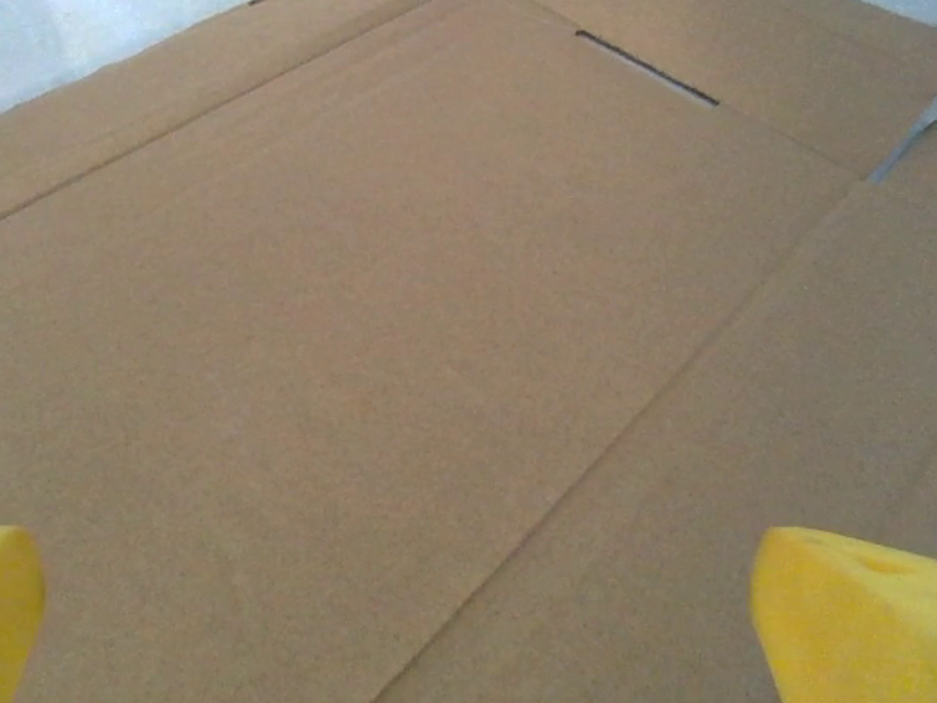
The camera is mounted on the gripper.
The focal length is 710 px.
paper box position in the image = (364, 284)
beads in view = no
